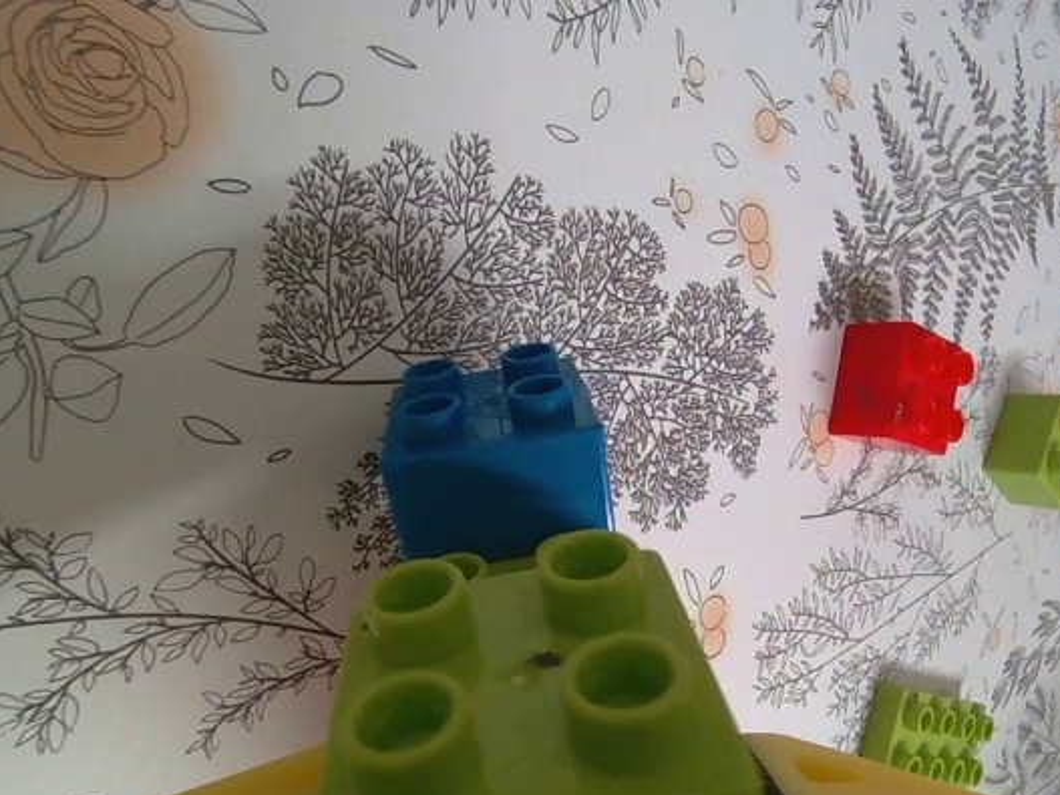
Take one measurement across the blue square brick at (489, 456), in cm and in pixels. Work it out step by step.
True size ≈ 3.1 cm
Edges: (383, 476), (603, 436)
Size in the image = √((603 − 383)² + (476 − 436)²) = 224 px
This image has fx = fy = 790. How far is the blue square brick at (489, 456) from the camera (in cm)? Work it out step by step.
Distance = focal length × true size ÷ size in the image = 790 × 3.1 ÷ 224 = 10.9 cm
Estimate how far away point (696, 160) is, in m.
0.178
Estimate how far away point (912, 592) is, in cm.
25.9
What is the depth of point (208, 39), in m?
0.115
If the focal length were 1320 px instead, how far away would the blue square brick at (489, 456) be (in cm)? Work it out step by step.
Distance = focal length × true size ÷ size in the image = 1320 × 3.1 ÷ 224 = 18.3 cm
